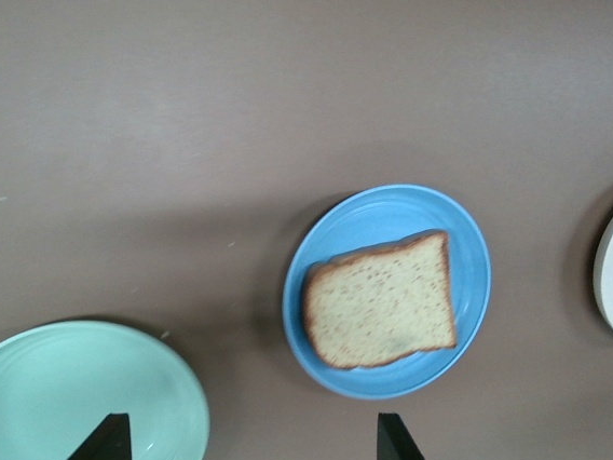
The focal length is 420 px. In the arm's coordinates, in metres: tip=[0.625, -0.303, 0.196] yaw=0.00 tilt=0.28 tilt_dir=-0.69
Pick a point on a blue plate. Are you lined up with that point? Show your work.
Blue plate: at (387, 213)
Where the gripper would land: (218, 277)
Error right in the image ≈ 0.150 m
Error up in the image ≈ 0.048 m
Image right, in the arm's axes = (cos(yaw), sin(yaw)) = (cos(0.00), sin(0.00)) = (1.000, 0.000)
Image up, in the arm's axes = (-sin(yaw), cos(yaw)) = (0.000, 1.000)
Move = error right · image right + error up · image up = 0.150 · (1.000, 0.000) + 0.048 · (0.000, 1.000) = (0.150, 0.048) m
Goal = tip + move = (0.625, -0.303) + (0.150, 0.048) = (0.775, -0.255) m
Distance to move = √(0.150² + 0.048²) = 0.157 m
Lined up (within 0.02 m)? 0.157 ≥ 0.02, so no
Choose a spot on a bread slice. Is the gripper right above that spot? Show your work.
Bread slice: at (378, 307)
Where the gripper would land: (218, 277)
Error right in the image ≈ 0.136 m
Error up in the image ≈ -0.033 m
Image right, in the arm's axes = (cos(yaw), sin(yaw)) = (cos(0.00), sin(0.00)) = (1.000, 0.000)
Image up, in the arm's axes = (-sin(yaw), cos(yaw)) = (0.000, 1.000)
Move = error right · image right + error up · image up = 0.136 · (1.000, 0.000) + (-0.033) · (0.000, 1.000) = (0.136, -0.033) m
Goal = tip + move = (0.625, -0.303) + (0.136, -0.033) = (0.761, -0.336) m
Distance to move = √(0.136² + (-0.033)²) = 0.140 m
Lined up (within 0.02 m)? 0.140 ≥ 0.02, so no
